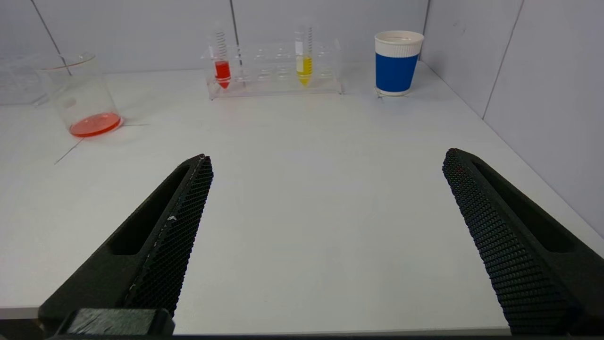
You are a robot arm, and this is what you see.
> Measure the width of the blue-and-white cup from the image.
6.4 centimetres
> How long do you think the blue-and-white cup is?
11.0 centimetres
